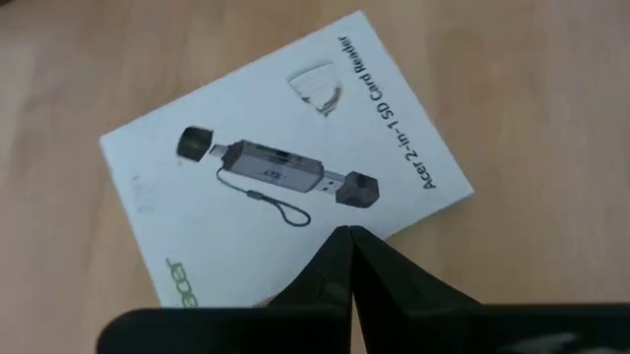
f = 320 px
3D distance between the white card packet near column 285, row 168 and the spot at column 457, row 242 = 69 millimetres
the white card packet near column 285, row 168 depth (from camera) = 109 millimetres
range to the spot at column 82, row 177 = 134 millimetres
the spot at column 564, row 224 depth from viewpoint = 117 millimetres
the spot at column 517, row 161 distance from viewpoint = 123 millimetres
